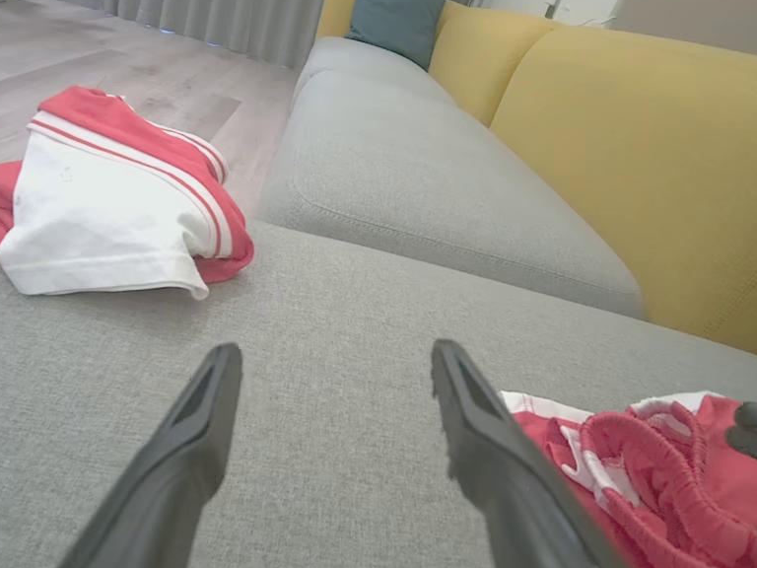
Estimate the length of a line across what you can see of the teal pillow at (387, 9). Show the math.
Real size ~ 43.4 cm
Edge pixels: (355, 1), (437, 21)
Size in pixels = sqrt((437 - 355)**2 + (21 - 1)**2) = 84 px
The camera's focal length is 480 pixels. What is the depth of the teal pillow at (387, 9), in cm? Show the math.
Distance = focal length * real size / size in pixels = 480 * 43.4 / 84 = 248.0 cm
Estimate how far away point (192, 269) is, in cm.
26.8
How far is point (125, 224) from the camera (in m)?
0.261
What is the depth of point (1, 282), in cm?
27.2
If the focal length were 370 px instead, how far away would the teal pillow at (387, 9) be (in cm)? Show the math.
Distance = focal length * real size / size in pixels = 370 * 43.4 / 84 = 191.2 cm
